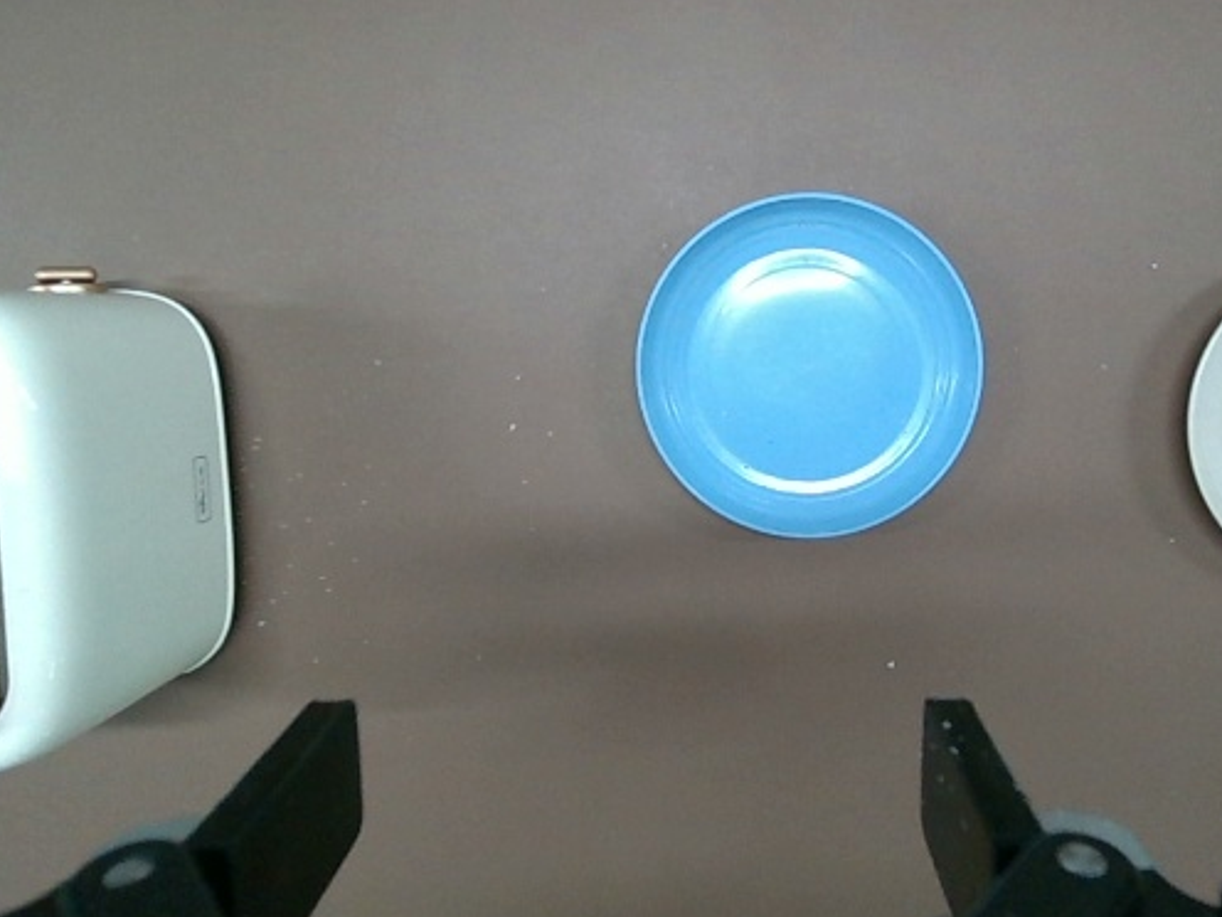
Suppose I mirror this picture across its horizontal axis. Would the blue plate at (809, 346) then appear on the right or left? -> Right.
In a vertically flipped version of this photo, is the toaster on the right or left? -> Left.
